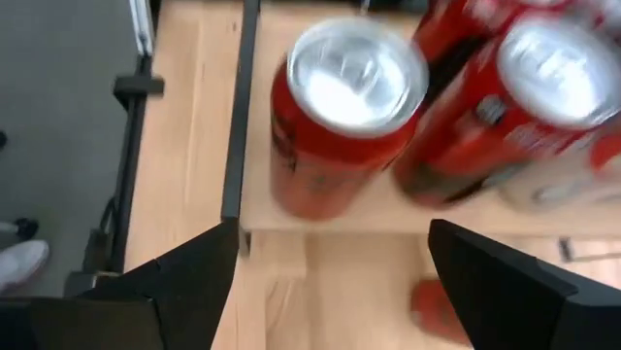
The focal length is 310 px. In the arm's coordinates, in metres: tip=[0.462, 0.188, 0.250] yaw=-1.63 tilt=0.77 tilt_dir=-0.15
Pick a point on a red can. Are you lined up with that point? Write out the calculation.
Red can: pixel (350, 86)
Going straight down, the gripper lands at: (295, 284)
Gap right in the picture ≈ 0.007 m
Gap up in the picture ≈ 0.056 m
Picture right, in the arm's axes = (cos(yaw), sin(yaw)) = (cos(-1.63), sin(-1.63)) = (-0.059, -0.998)
Picture up, in the arm's axes = (-sin(yaw), cos(yaw)) = (0.998, -0.059)
Move = gap right × picture right + gap up × picture up = 0.007 × (-0.059, -0.998) + 0.056 × (0.998, -0.059) = (0.055, -0.010) m
New position = tip + move = (0.462, 0.188) + (0.055, -0.010) = (0.517, 0.178) m
Distance to move = √(0.055² + (-0.010)²) = 0.056 m
Lined up (within 0.02 m)? 0.056 ≥ 0.02, so no
